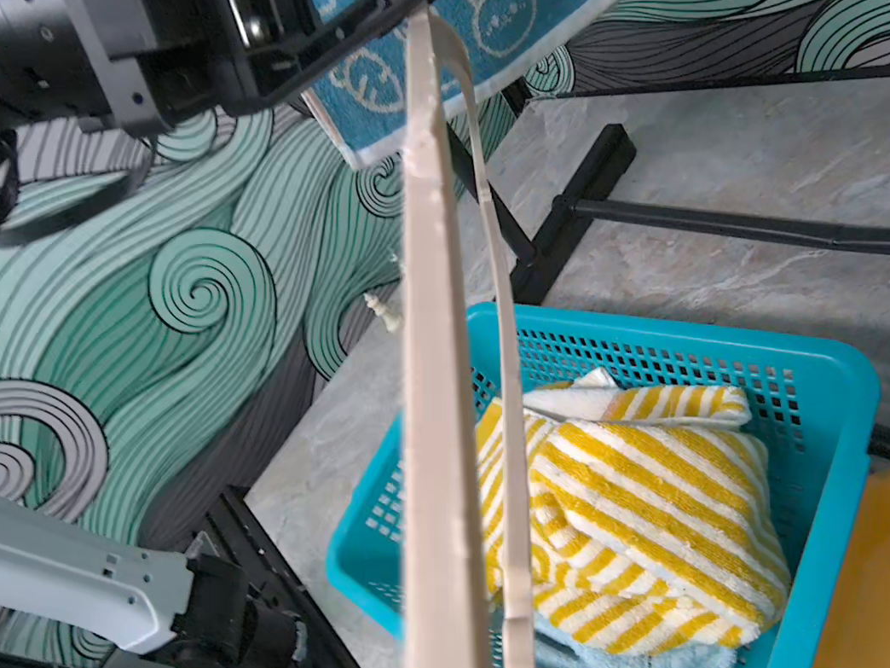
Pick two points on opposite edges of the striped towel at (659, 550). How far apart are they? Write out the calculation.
Actual size ≈ 17.3 cm
Opposite edges: (650, 388), (666, 651)
Apparent size = √((666 - 650)² + (651 - 388)²) = 263 px
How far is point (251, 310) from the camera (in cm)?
78.0
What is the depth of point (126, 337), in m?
0.692
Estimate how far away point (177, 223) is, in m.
0.696
